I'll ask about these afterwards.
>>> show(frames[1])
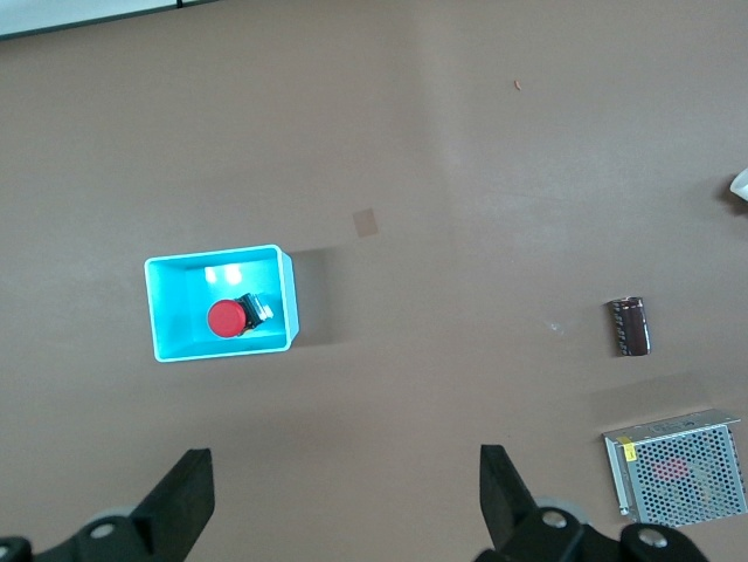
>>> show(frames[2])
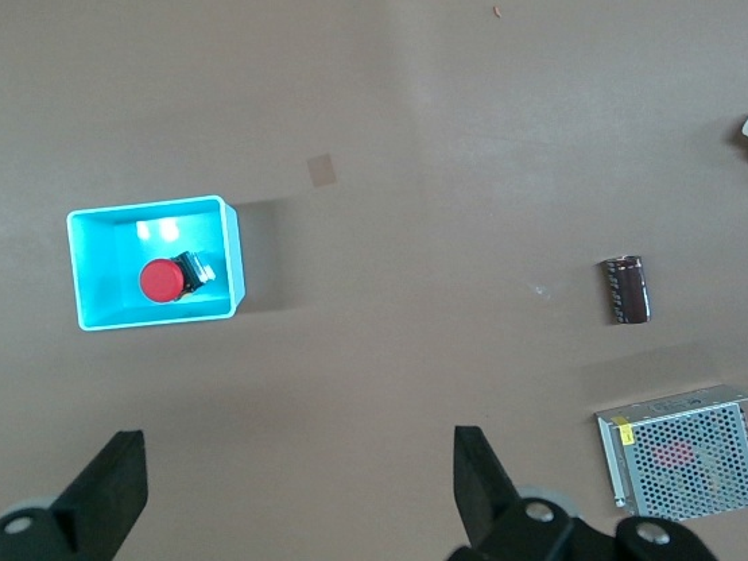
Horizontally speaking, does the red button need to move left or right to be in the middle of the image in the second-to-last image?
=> right
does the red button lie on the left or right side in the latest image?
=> left
